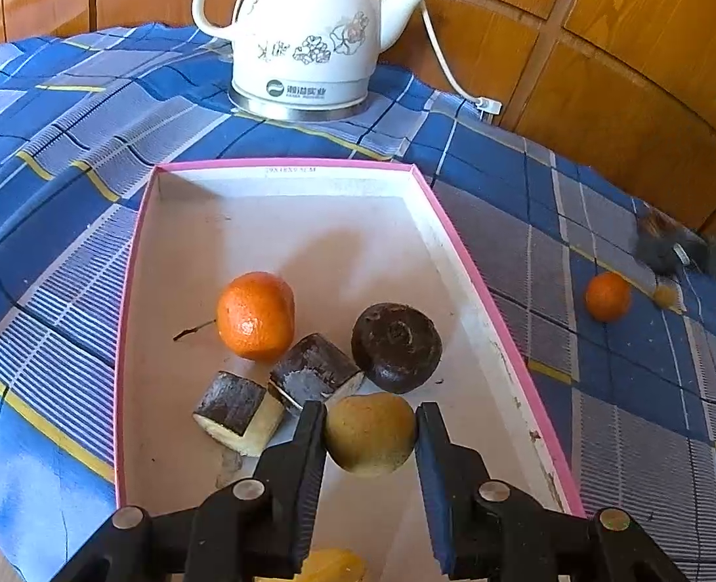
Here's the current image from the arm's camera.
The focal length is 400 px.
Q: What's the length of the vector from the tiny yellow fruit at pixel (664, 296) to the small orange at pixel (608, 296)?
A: 12 cm
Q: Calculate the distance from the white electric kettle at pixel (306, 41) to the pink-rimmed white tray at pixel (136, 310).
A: 27 cm
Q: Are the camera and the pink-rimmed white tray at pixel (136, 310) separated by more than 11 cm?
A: yes
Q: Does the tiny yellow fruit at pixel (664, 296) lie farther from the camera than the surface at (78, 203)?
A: yes
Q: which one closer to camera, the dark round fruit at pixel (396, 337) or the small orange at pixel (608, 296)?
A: the dark round fruit
